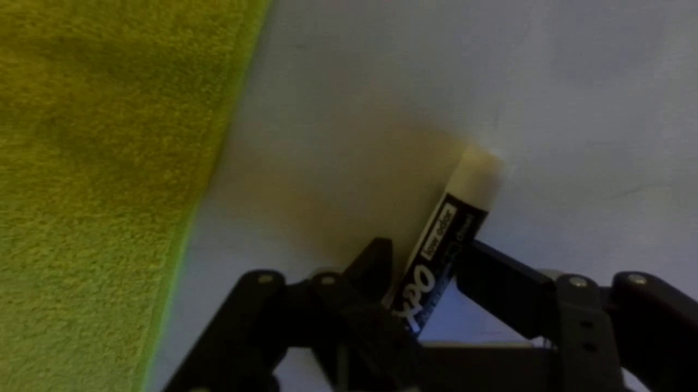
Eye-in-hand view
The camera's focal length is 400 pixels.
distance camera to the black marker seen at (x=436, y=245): 14.1 cm
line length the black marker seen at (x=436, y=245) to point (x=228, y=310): 7.3 cm
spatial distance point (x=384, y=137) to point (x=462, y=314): 8.2 cm
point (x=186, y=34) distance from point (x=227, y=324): 10.2 cm
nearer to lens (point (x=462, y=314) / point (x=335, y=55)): point (x=335, y=55)
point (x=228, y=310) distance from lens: 10.3 cm
